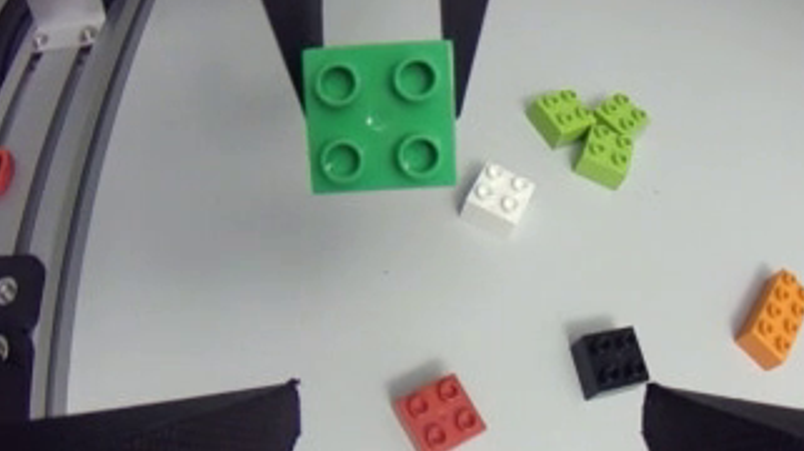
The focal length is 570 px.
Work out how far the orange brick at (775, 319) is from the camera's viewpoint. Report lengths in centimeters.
approx. 32.2 centimeters
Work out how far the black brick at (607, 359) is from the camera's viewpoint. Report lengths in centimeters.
approx. 28.5 centimeters
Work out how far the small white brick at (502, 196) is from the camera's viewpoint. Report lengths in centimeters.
approx. 31.8 centimeters
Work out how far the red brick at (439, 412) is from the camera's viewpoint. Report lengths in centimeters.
approx. 25.4 centimeters
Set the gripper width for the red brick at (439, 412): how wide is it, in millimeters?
approx. 34 millimeters
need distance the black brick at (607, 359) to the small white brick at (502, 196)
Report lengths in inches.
approx. 4.2 inches
